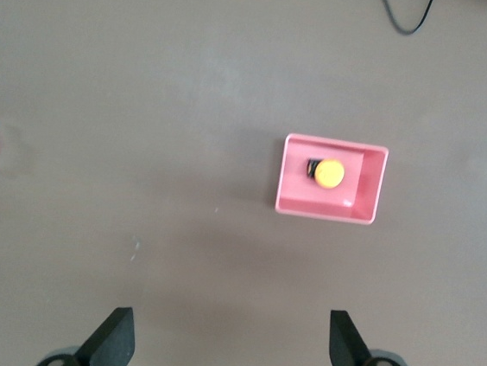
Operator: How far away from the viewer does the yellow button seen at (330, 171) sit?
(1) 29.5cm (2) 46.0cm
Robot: 2
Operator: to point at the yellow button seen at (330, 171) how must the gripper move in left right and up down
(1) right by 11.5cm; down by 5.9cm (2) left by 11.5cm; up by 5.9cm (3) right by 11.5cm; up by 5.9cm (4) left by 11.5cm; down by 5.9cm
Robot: 3
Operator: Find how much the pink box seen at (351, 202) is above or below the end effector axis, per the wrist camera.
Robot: up by 0.8cm
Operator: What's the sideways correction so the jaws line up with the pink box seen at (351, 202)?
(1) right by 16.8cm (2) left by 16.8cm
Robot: 1
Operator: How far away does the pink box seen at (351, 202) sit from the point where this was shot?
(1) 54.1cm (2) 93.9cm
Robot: 1
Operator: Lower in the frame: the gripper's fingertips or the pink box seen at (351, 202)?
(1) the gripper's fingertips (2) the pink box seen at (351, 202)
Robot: 1
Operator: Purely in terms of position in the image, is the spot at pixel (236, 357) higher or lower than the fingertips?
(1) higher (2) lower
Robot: 2
